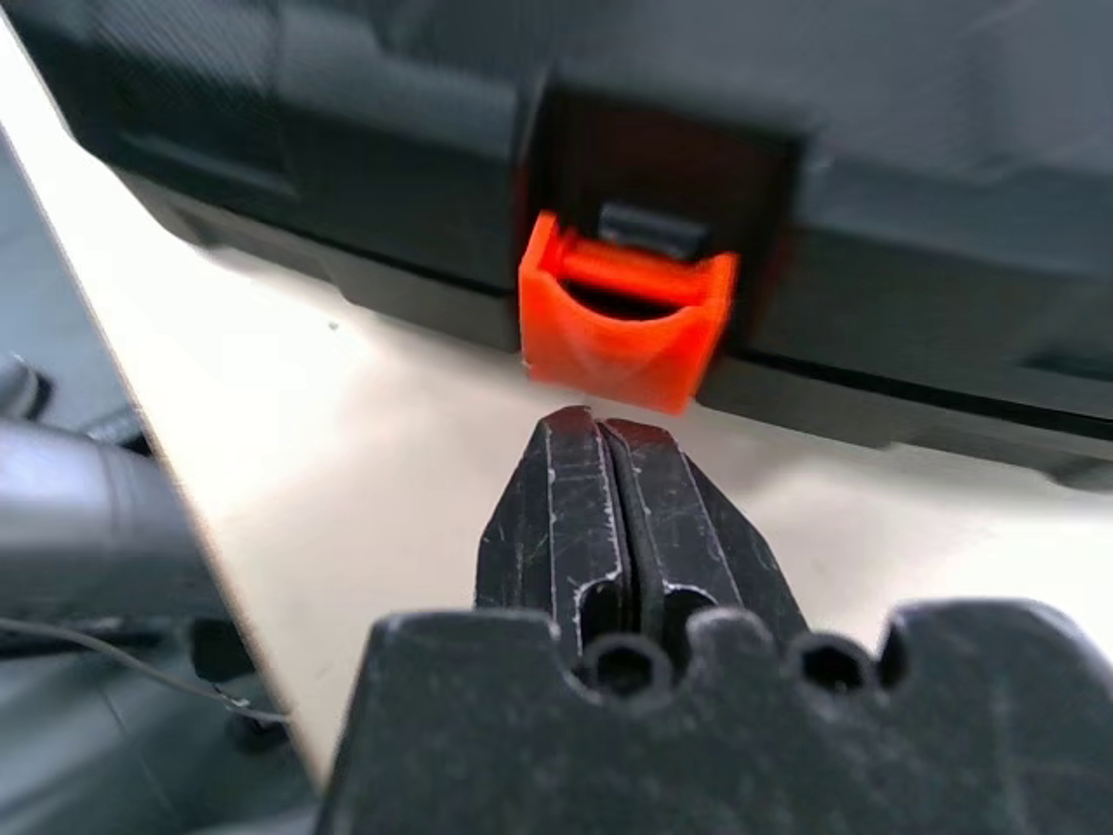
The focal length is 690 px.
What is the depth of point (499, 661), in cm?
5.2
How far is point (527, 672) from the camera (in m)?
0.051
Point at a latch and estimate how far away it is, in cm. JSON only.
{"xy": [626, 322], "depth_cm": 8.2}
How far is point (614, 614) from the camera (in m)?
0.065
